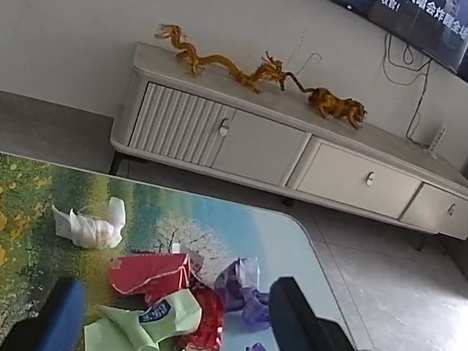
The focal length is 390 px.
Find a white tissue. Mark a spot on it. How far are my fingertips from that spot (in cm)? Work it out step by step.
Where the fingertips would meet: pixel (176, 282), depth ≈ 13.1 cm
White tissue: pixel (92, 233), depth ≈ 37.0 cm
Ahead = object depth − fingertip depth = 37.0 − 13.1 = 23.9 cm
Right of the fingertips ≈ -8.2 cm
Down from the fingertips ≈ 1.7 cm
Straight-line distance = √(ahead² + right² + down²) = √(23.9² + (-8.2)² + 1.7²) = 25.3 cm
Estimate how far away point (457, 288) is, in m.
1.492
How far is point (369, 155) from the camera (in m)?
1.336
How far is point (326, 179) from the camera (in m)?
1.383
